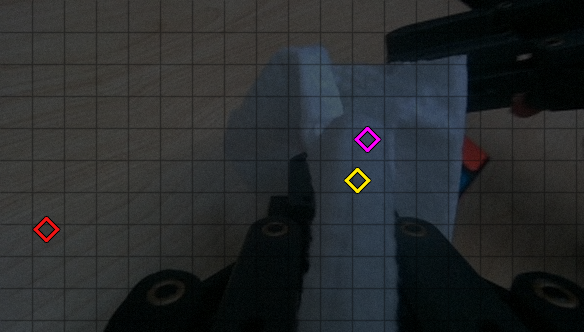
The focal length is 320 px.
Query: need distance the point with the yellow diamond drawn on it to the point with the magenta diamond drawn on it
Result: Approximately 1 cm
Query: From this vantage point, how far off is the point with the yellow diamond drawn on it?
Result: Approximately 7 cm
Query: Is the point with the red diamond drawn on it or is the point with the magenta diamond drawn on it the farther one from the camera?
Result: The point with the red diamond drawn on it
